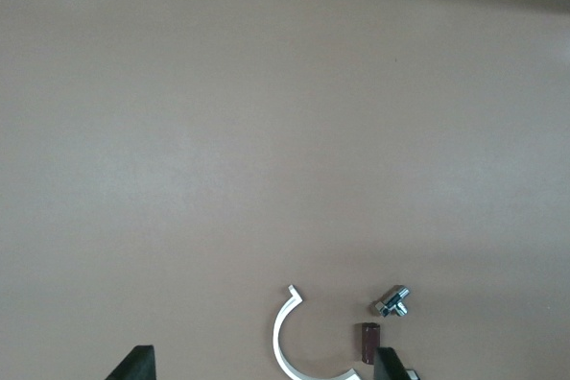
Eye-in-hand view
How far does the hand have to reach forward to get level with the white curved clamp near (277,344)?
16.5 in

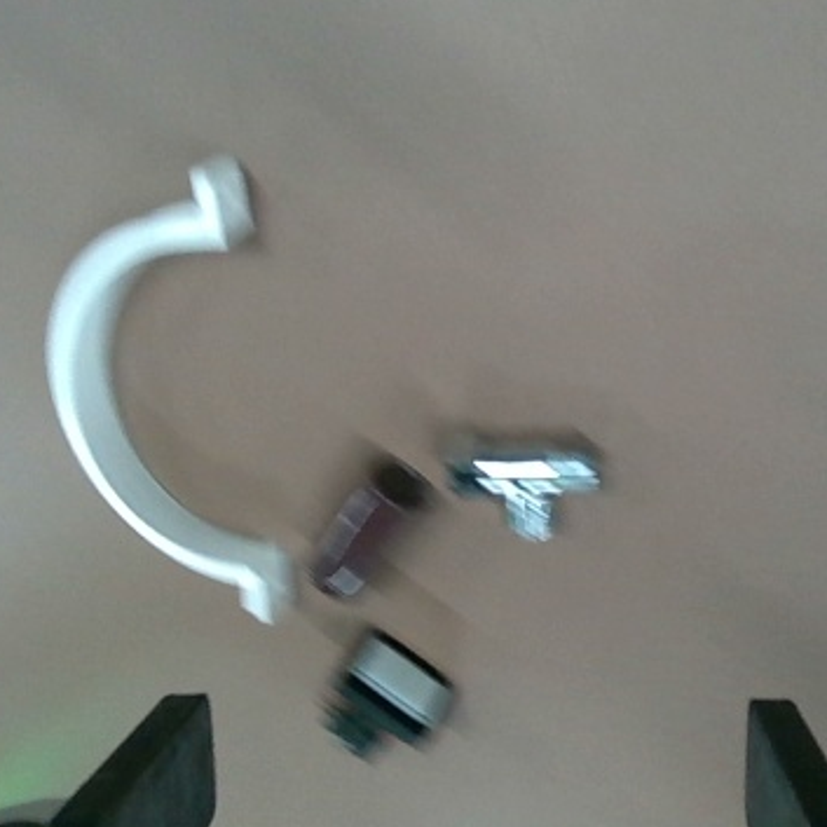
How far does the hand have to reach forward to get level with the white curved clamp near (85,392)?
9.5 in

